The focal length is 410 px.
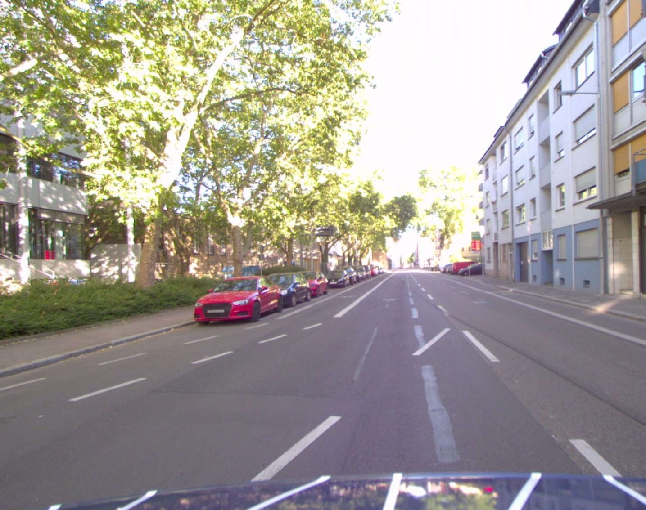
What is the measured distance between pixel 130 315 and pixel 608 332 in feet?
45.7

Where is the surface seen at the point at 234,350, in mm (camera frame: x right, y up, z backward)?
(-1740, -2051, -9165)

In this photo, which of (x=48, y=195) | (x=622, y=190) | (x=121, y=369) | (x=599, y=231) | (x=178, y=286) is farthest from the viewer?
(x=48, y=195)

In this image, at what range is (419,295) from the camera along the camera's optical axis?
20816 millimetres

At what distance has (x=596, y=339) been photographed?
7.91m

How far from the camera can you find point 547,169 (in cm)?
2267

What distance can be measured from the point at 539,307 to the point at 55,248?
2929 centimetres

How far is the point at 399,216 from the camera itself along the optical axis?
5077cm

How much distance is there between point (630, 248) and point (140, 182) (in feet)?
60.1

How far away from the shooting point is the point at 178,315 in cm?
1600

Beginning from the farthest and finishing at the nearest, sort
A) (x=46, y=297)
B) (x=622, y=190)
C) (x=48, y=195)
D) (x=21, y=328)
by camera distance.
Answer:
(x=48, y=195), (x=622, y=190), (x=46, y=297), (x=21, y=328)

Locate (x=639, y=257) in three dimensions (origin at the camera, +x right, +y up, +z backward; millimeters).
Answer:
(11638, -43, -13072)

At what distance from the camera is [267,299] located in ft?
46.6

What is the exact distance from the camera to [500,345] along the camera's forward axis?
781 cm

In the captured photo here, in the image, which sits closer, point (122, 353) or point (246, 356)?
point (246, 356)

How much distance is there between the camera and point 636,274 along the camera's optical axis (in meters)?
13.2

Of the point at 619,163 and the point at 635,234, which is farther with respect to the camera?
the point at 619,163

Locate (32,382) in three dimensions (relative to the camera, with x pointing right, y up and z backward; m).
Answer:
(-4.73, -2.17, -7.91)

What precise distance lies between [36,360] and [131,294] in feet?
20.8

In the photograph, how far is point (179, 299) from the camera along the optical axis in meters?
17.1

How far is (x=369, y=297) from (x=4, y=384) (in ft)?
51.6

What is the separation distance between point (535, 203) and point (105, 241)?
41.1 metres

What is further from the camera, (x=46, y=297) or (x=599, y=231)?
(x=599, y=231)
